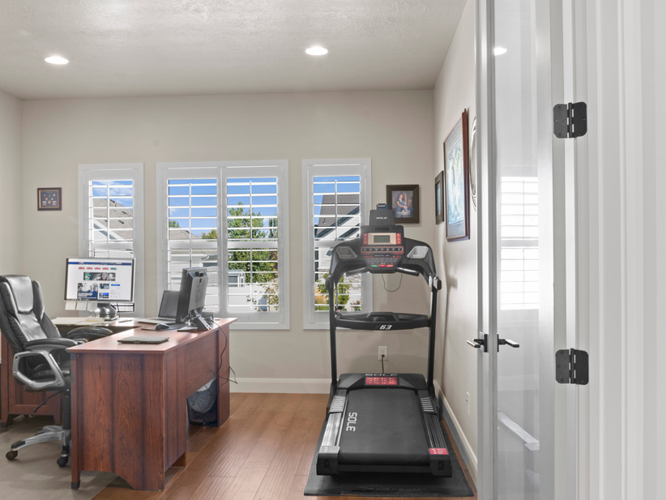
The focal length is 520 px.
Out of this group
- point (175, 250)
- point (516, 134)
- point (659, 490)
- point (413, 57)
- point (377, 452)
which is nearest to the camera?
point (659, 490)

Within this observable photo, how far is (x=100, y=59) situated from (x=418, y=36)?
2.36 metres

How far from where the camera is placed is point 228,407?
13.3 ft

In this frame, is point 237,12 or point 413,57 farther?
point 413,57

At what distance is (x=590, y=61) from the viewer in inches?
47.0

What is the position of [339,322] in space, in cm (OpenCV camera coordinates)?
(5, 57, 407)

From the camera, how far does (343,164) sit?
4.82m

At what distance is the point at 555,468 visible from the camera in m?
1.29

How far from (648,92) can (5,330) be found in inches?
136

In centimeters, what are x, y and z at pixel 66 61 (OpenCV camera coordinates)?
(-203, -143, 398)

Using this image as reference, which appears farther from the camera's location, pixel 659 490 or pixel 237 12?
pixel 237 12

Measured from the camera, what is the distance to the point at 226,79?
445cm

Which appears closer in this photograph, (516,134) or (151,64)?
(516,134)

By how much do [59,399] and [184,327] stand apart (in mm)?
1203

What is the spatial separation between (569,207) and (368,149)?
365cm

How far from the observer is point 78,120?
498 centimetres

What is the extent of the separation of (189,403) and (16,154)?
302 centimetres

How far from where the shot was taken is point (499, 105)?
1861 millimetres

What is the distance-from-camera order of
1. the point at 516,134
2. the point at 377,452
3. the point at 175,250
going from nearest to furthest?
the point at 516,134 < the point at 377,452 < the point at 175,250

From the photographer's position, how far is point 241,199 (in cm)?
486

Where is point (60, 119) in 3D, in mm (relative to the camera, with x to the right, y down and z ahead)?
(-2602, -1244, 4998)

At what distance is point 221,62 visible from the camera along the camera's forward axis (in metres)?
4.05

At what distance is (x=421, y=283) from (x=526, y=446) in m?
3.17
